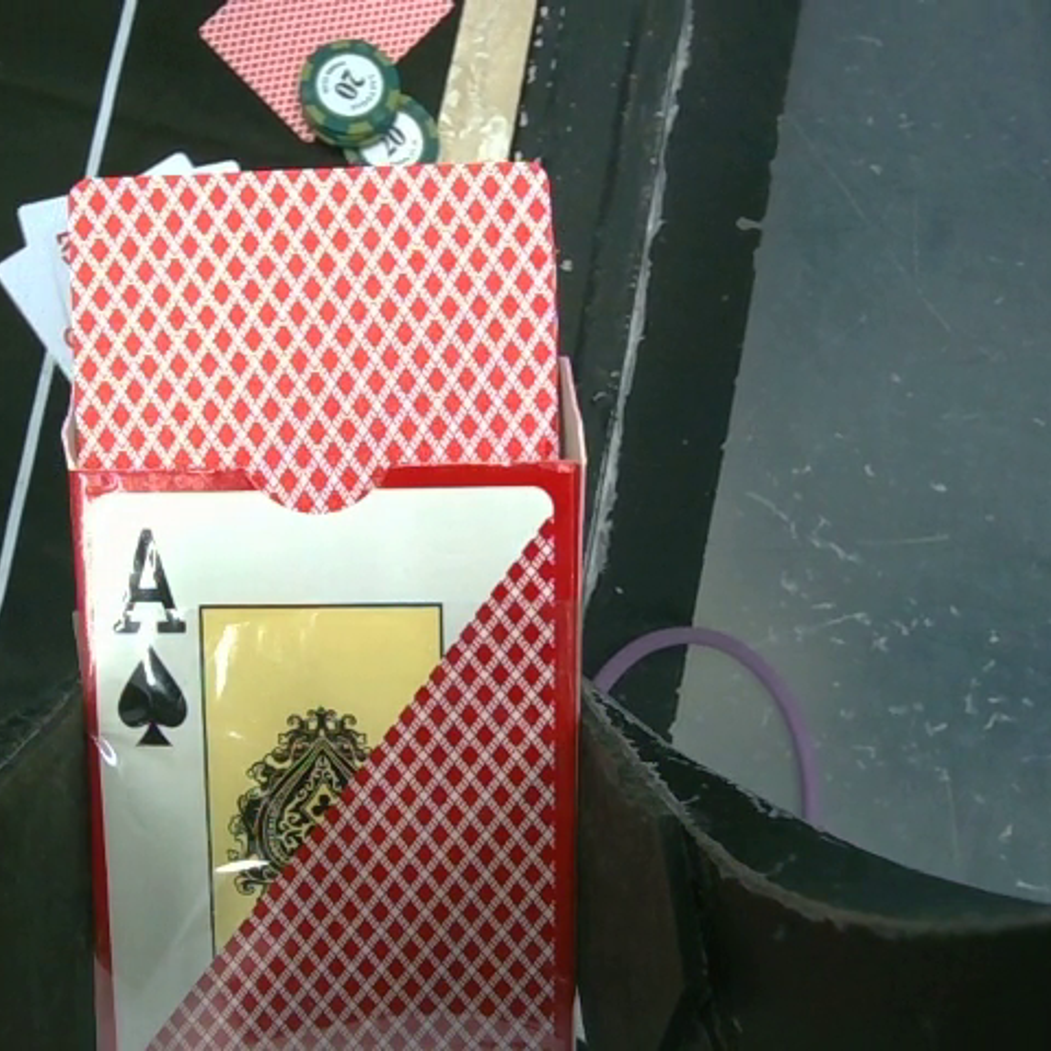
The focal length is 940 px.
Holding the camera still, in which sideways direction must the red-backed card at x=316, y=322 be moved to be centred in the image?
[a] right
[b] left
a
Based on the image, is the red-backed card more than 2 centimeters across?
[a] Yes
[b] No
a
